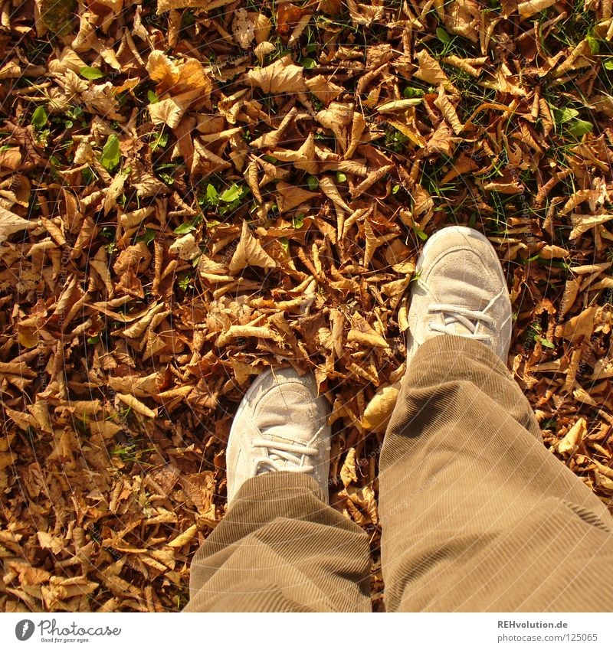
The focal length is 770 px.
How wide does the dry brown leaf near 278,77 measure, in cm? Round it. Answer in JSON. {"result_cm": 4}
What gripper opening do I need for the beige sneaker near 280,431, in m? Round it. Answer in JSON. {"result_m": 0.12}
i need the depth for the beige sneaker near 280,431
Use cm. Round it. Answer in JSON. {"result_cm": 86}
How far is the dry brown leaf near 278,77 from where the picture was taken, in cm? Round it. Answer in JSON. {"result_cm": 82}
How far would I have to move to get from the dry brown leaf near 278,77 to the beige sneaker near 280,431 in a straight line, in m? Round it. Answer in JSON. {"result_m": 0.38}
